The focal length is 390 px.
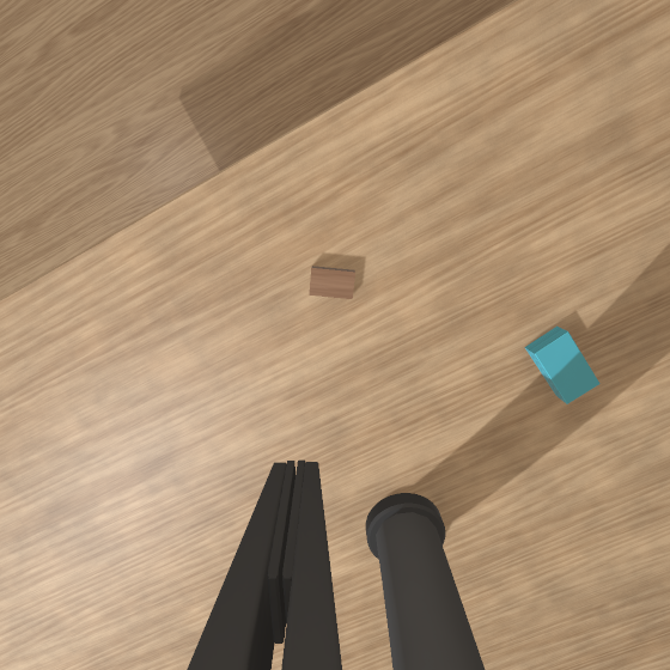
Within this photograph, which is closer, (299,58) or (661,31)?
(661,31)

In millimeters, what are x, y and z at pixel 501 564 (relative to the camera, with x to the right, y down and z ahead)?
(205, 282, 479)

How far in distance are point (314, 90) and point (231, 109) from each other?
0.804 ft

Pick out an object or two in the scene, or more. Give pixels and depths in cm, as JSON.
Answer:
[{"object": "box", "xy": [562, 364], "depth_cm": 38.2}, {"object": "block", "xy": [332, 282], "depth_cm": 36.2}]

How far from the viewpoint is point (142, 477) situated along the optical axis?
43.7cm

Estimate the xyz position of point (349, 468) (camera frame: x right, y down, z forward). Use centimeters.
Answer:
(1.7, 15.0, 43.7)

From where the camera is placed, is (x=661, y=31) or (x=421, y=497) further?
(x=421, y=497)

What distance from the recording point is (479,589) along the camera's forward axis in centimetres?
49.0

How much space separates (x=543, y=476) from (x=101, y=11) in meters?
1.490

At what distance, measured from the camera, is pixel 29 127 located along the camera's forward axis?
1.136 meters

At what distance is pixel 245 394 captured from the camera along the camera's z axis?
410 millimetres

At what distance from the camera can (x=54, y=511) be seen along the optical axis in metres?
0.448

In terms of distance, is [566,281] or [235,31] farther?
[235,31]

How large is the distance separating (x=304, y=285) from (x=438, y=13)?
1.128 m

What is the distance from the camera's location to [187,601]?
48.9cm

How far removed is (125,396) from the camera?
0.408 meters

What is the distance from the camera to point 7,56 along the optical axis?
1.086m

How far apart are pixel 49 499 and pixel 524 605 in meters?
0.592
